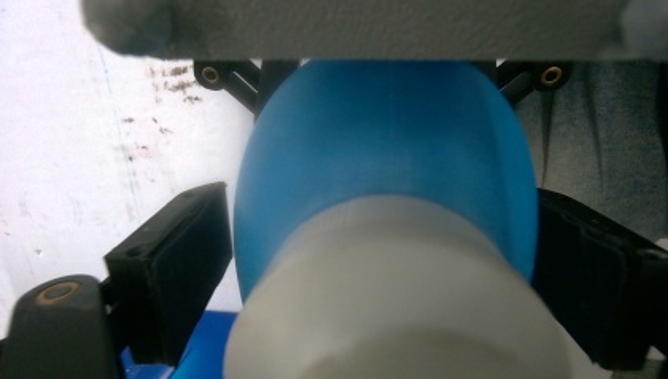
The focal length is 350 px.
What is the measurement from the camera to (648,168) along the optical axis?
31.9 cm

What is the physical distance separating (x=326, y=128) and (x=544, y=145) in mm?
360

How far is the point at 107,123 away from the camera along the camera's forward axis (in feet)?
0.921

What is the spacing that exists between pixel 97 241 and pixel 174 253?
306 mm

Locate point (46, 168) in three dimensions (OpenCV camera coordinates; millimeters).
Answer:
(-252, -19, 300)

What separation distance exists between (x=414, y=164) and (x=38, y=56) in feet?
1.103

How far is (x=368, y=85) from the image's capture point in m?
0.069

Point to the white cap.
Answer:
(395,303)

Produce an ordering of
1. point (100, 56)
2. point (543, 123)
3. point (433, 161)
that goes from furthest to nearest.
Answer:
point (543, 123), point (100, 56), point (433, 161)

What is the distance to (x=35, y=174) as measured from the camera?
0.998 feet

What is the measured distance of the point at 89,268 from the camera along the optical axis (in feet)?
1.080

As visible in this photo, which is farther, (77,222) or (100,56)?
(77,222)

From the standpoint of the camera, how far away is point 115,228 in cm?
31.2

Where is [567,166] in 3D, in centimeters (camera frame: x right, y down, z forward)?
(23.5, -2.3, 34.5)

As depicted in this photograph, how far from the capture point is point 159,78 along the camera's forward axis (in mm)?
264

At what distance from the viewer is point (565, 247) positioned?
0.257ft

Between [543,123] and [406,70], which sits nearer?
[406,70]
